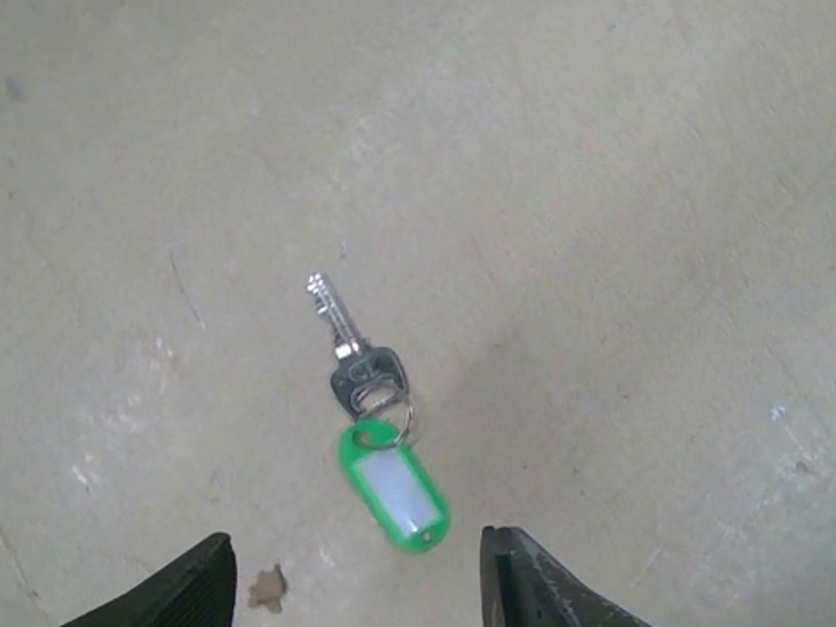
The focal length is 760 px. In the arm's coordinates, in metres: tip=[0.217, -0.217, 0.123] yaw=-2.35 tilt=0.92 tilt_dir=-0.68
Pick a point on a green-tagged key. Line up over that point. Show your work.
Green-tagged key: at (383, 470)
Where the gripper would land: (423, 511)
Error right in the picture ≈ -0.013 m
Error up in the picture ≈ 0.014 m
Picture right, in the arm's axes = (cos(yaw), sin(yaw)) = (cos(-2.35), sin(-2.35)) = (-0.703, -0.711)
Picture up, in the arm's axes = (-sin(yaw), cos(yaw)) = (0.711, -0.703)
Move = error right × picture right + error up × picture up = -0.013 × (-0.703, -0.711) + 0.014 × (0.711, -0.703) = (0.019, -0.001) m
Target = tip + move = (0.217, -0.217) + (0.019, -0.001) = (0.236, -0.218) m
Distance to move = √(0.019² + (-0.001)²) = 0.019 m
Lined up before moving (within 0.02 m)? 0.019 < 0.02, so yes
